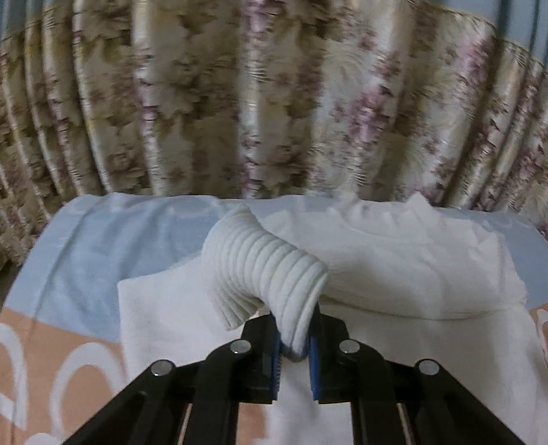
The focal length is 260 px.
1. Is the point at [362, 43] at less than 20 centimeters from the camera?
No.
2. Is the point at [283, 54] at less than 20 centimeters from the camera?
No.
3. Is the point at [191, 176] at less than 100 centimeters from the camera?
Yes.
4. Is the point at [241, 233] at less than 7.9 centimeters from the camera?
No.
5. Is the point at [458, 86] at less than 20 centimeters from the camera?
No.
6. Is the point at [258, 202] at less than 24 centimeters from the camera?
No.
